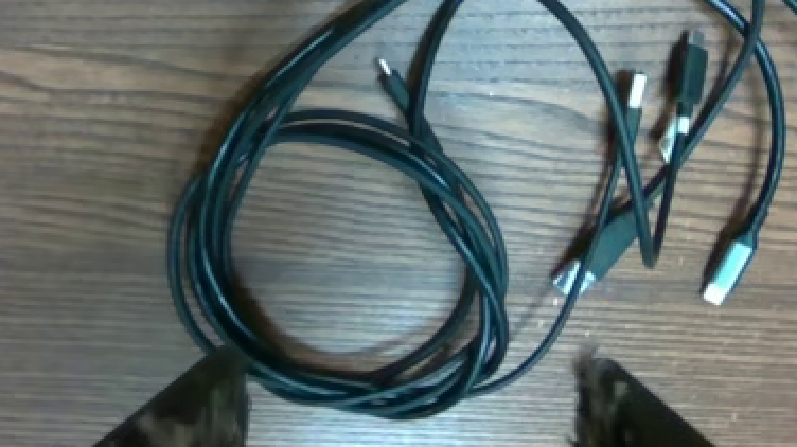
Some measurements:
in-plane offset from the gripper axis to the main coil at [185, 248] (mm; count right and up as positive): (-86, -72)
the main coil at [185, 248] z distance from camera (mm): 251
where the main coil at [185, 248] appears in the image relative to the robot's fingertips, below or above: above
